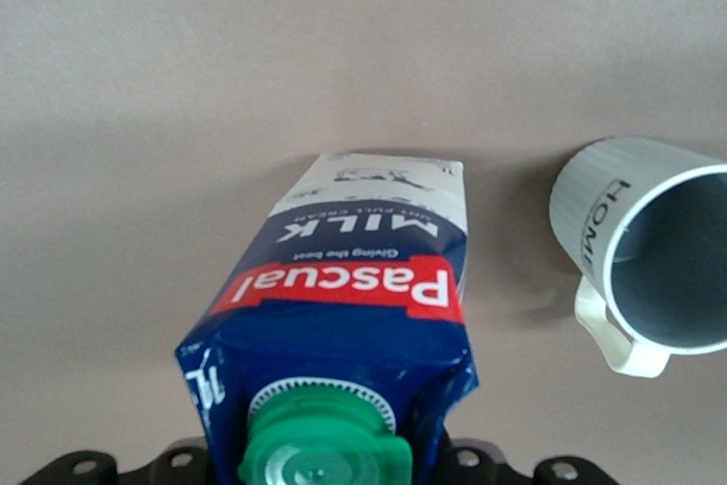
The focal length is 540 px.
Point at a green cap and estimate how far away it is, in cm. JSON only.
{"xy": [325, 461], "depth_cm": 10.2}
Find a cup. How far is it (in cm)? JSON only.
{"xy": [688, 243], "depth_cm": 28.4}
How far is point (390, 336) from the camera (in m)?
0.105
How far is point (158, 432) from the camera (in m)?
0.367
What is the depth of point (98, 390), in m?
0.358
